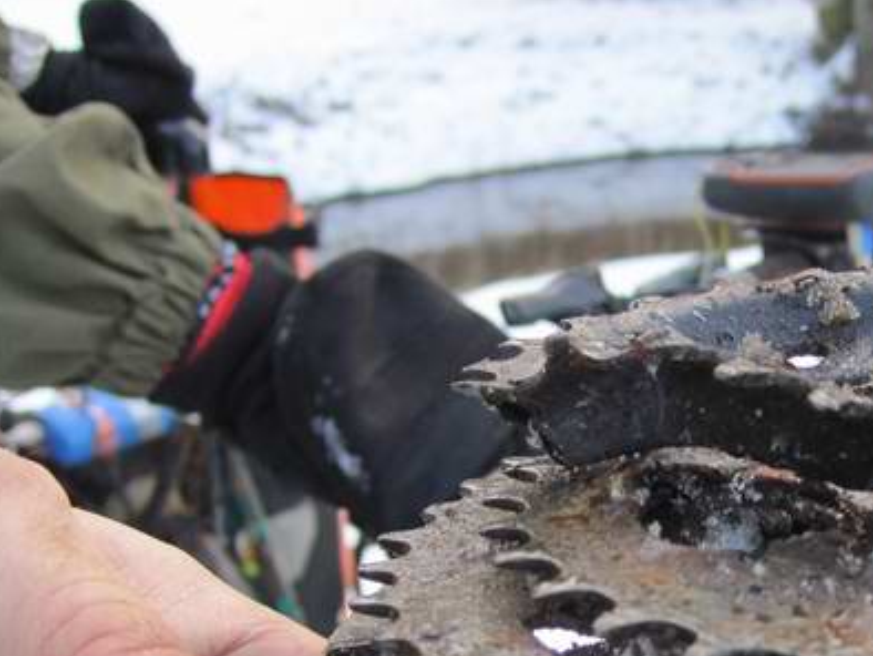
Prompt: In this picture, how far from the camera is the jacket cuff at <160, 313>, in cm?
Response: 111.3

Prompt: depth check: the spot at pixel <60, 566> beyond the spot at pixel <160, 466>?
Response: No.

Prompt: Tell me if the spot at pixel <871, 581> is farther away than the spot at pixel <14, 173>.
Response: No.

